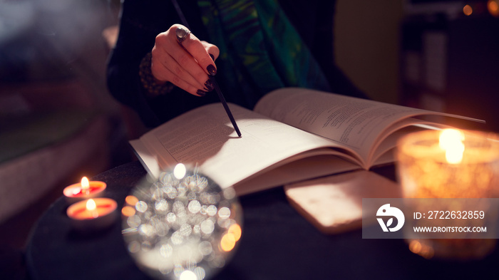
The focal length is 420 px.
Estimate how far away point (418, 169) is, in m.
0.302
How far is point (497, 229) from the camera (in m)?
0.309
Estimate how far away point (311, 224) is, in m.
0.339
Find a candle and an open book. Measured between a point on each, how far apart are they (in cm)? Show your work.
Candle: at (93, 214), depth ≈ 33.9 cm
Open book: at (281, 139), depth ≈ 41.5 cm
Offset in the image plane ≈ 17.0 cm
Depth offset = 41.5 - 33.9 = 7.6 cm
Distance = √(offset in the image plane² + depth offset²) = √(17.0² + 7.6²) = 18.6 cm
